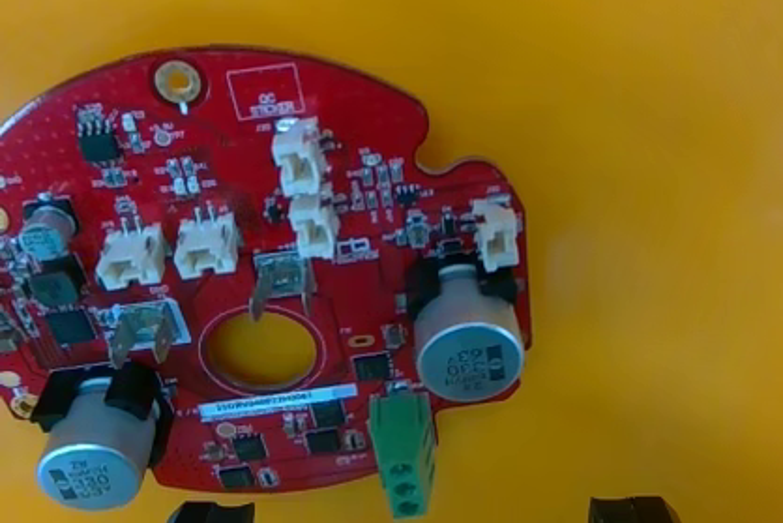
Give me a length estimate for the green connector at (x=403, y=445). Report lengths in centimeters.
2.1 centimeters.
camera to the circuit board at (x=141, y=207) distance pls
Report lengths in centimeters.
10.8 centimeters.
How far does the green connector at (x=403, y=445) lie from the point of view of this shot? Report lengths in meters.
0.125 meters.
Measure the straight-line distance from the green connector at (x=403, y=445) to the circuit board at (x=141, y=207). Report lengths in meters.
0.058 meters.
